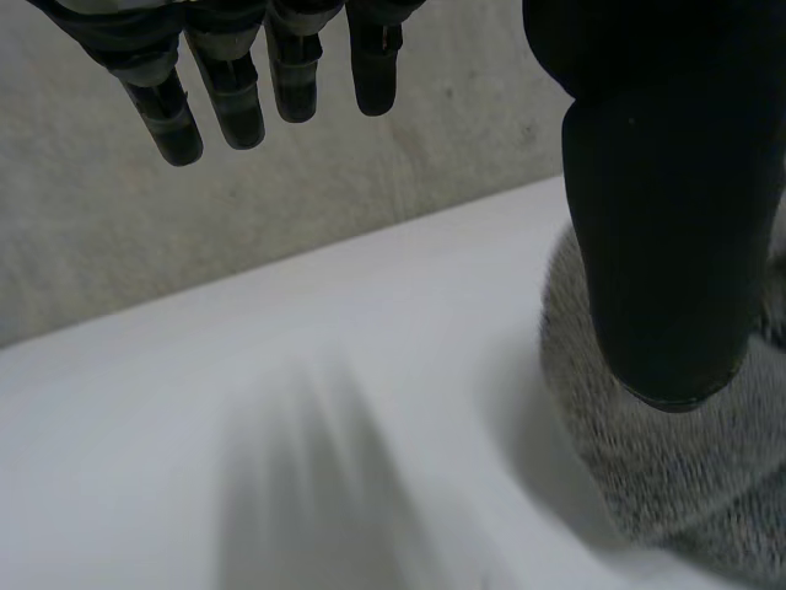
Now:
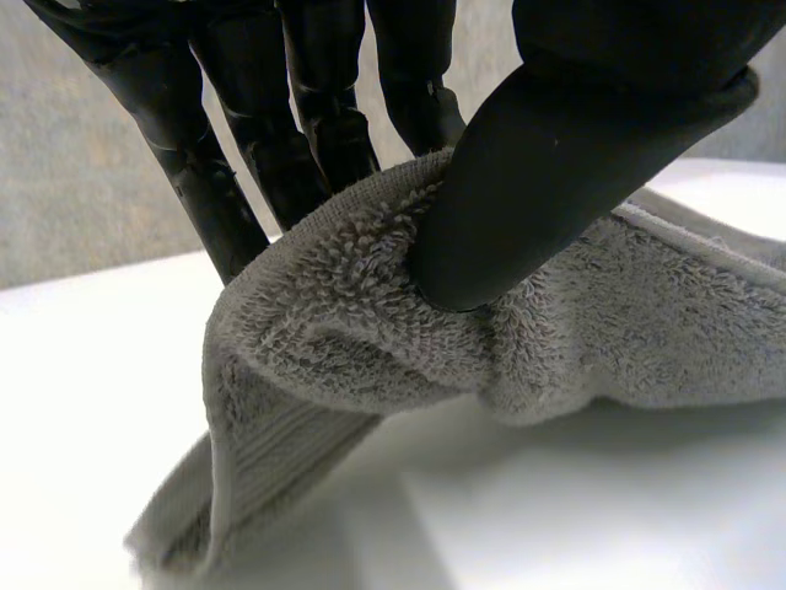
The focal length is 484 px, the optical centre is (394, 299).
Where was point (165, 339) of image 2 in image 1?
[235, 398]
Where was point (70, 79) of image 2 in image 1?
[94, 104]
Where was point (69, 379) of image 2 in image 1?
[140, 458]
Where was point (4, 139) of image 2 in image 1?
[33, 176]
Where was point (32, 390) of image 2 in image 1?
[103, 475]
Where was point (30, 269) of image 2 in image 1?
[74, 309]
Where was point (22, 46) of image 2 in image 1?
[42, 74]
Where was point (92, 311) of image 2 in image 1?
[147, 359]
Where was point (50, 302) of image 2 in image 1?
[101, 349]
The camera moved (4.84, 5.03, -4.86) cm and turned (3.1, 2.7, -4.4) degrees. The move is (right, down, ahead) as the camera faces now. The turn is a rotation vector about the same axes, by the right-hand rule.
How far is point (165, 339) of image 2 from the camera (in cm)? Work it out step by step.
Match in image 1: (235, 398)
Lens distortion: small
Corrected for the turn = (235, 398) rotated by (-3.1, -2.7, 4.4) degrees = (199, 414)
Parallax in y = 414 - 339 = 75 px
Pixels from centre = 414 - 299 = 115 px
Depth = (focal length * move down - pixels from centre * move ahead) / parallax = (484 * 5.03 - 115 * (-4.86)) / 75 = (2434.52 - (-558.9)) / 75 = 2993.42 / 75 = 39.9 cm
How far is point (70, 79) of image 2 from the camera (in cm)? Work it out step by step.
Match in image 1: (94, 104)
Lens distortion: small
Corrected for the turn = (94, 104) rotated by (-3.1, -2.7, 4.4) degrees = (84, 105)
Parallax in y = 105 - 79 = 26 px
Pixels from centre = 105 - 299 = -194 px
Depth = (focal length * move down - pixels from centre * move ahead) / parallax = (484 * 5.03 - (-194) * (-4.86)) / 26 = (2434.52 - 942.84) / 26 = 1491.68 / 26 = 57.4 cm
